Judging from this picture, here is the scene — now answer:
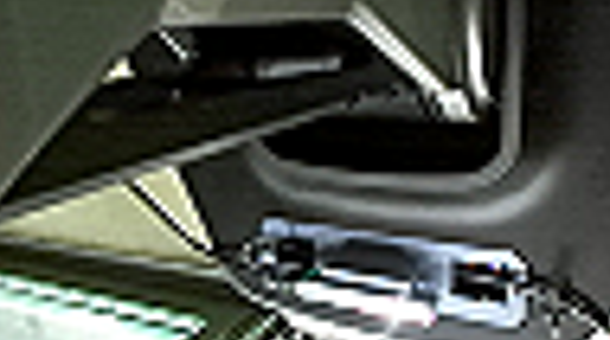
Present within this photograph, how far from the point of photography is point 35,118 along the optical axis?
119mm

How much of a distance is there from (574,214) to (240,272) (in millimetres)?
313

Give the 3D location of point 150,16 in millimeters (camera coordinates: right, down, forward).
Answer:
(-37, -37, 143)

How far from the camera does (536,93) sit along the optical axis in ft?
1.25

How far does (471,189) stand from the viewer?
407mm

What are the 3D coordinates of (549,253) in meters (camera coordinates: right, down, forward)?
(0.174, 0.060, 0.405)

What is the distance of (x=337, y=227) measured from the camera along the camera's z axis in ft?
1.65

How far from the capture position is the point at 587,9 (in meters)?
0.35

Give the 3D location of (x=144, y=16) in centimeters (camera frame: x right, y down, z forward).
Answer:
(-3.8, -3.7, 14.1)

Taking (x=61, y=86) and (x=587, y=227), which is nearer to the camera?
(x=61, y=86)

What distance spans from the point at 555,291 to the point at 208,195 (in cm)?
32.6

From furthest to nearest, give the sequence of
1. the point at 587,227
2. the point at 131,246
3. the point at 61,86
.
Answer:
the point at 131,246, the point at 587,227, the point at 61,86

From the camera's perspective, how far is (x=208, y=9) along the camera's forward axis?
165 mm

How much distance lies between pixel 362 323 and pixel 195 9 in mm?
390

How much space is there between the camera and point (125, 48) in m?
0.14

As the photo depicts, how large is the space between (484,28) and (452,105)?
5.5cm

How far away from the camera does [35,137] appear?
0.396ft

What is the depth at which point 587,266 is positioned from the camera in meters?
0.39

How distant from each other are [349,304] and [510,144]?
0.19m

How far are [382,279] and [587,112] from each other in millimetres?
198

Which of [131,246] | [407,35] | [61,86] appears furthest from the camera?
[131,246]

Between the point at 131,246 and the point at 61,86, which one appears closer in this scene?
the point at 61,86

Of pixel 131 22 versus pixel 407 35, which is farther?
pixel 407 35
